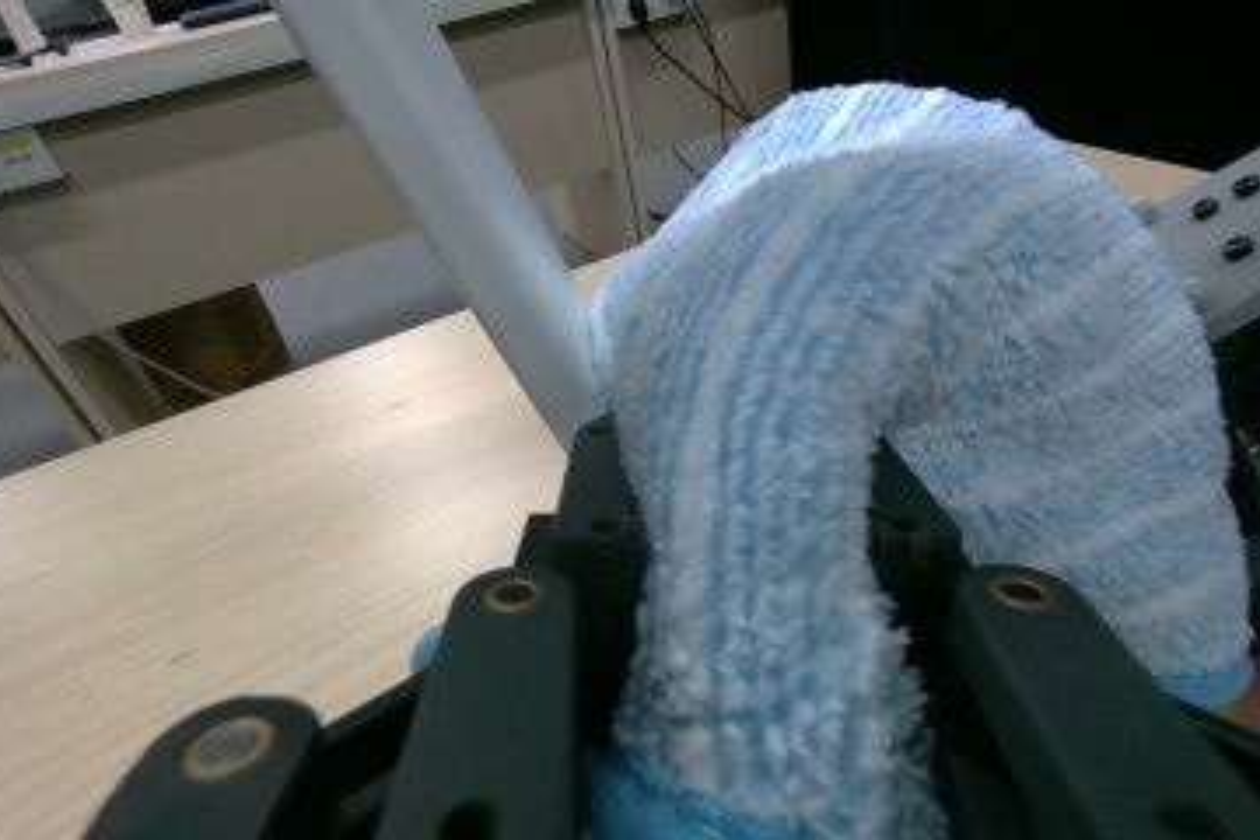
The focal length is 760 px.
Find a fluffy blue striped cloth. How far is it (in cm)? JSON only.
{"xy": [904, 288], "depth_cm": 8.6}
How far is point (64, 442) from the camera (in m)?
1.755
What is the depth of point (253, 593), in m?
0.309
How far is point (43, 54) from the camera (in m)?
1.390
